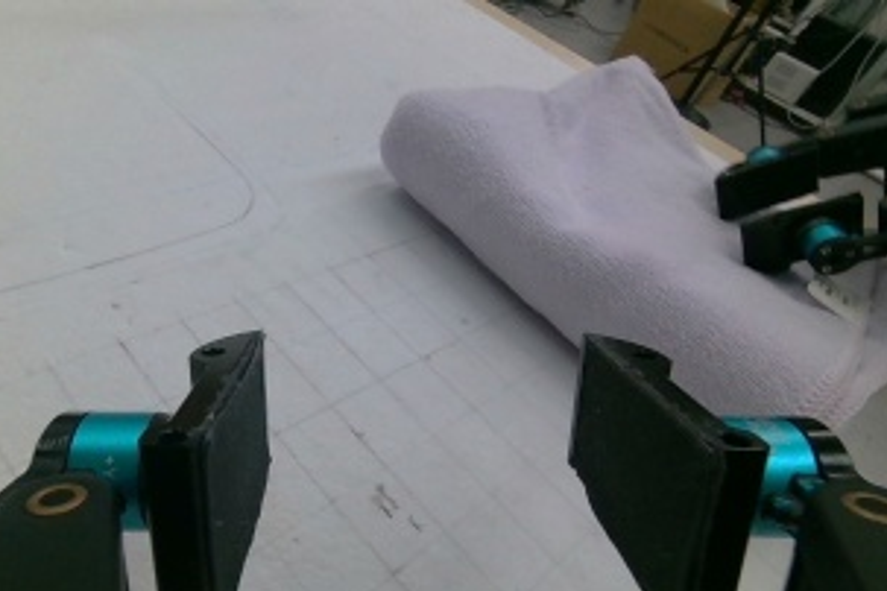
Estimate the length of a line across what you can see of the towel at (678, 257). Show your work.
Actual size: about 17.9 cm
Endpoints: (460, 88), (865, 402)
Size in pixels = sqrt((865 - 460)^2 + (402 - 88)^2) = 512 px
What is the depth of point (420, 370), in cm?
20.1
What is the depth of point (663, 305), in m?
0.202
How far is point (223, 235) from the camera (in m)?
0.221
